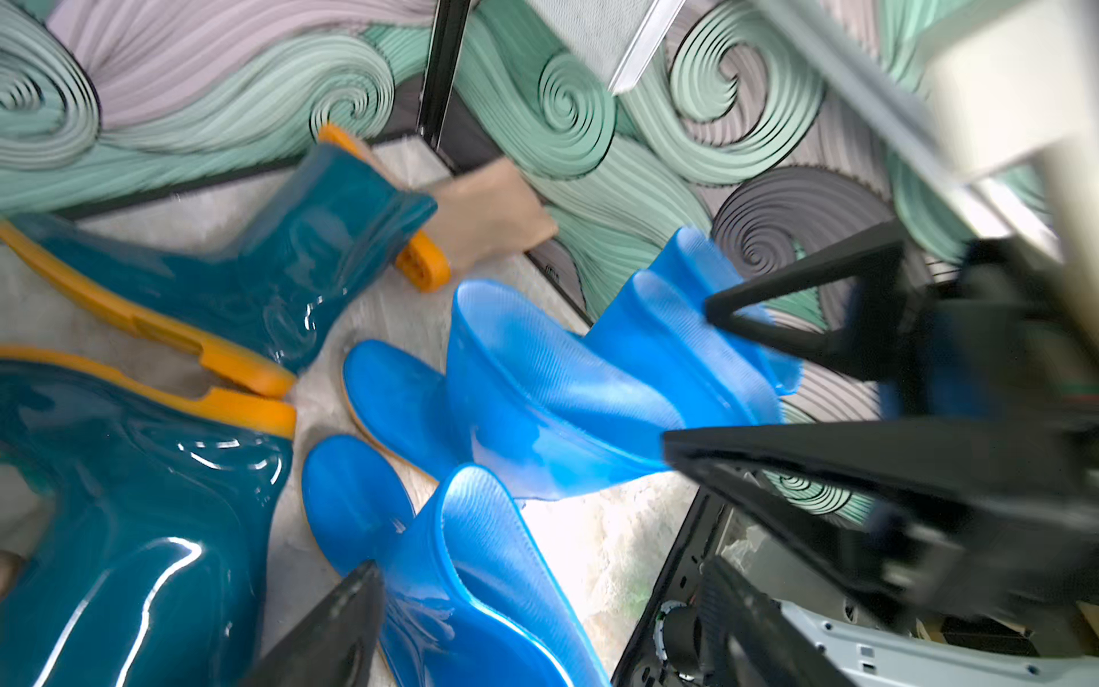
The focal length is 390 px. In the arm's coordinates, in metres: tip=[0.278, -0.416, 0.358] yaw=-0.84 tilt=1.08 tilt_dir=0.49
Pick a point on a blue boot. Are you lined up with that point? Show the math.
Blue boot: pixel (494, 631)
Spot straight below the gripper: (466, 585)
Error right in the image ≈ 0.016 m
Error up in the image ≈ -0.015 m
Image right, in the arm's axes = (cos(yaw), sin(yaw)) = (cos(-0.84), sin(-0.84)) = (0.667, -0.745)
Image up, in the arm's axes = (-sin(yaw), cos(yaw)) = (0.745, 0.667)
Move = error right * image right + error up * image up = 0.016 * (0.667, -0.745) + (-0.015) * (0.745, 0.667) = (-0.001, -0.022) m
Goal = tip + move = (0.278, -0.416) + (-0.001, -0.022) = (0.277, -0.438) m
Length of the move = sqrt((-0.001)^2 + (-0.022)^2) = 0.022 m
Lined up (within 0.02 m)? 0.022 >= 0.02, so no
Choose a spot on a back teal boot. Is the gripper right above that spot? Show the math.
Back teal boot: pixel (131, 604)
Spot straight below the gripper: (466, 585)
Error right in the image ≈ -0.173 m
Error up in the image ≈ -0.005 m
Image right, in the arm's axes = (cos(yaw), sin(yaw)) = (cos(-0.84), sin(-0.84)) = (0.667, -0.745)
Image up, in the arm's axes = (-sin(yaw), cos(yaw)) = (0.745, 0.667)
Move = error right * image right + error up * image up = -0.173 * (0.667, -0.745) + (-0.005) * (0.745, 0.667) = (-0.119, 0.126) m
Goal = tip + move = (0.278, -0.416) + (-0.119, 0.126) = (0.159, -0.290) m
Length of the move = sqrt((-0.119)^2 + 0.126^2) = 0.173 m
Lined up (within 0.02 m)? 0.173 >= 0.02, so no
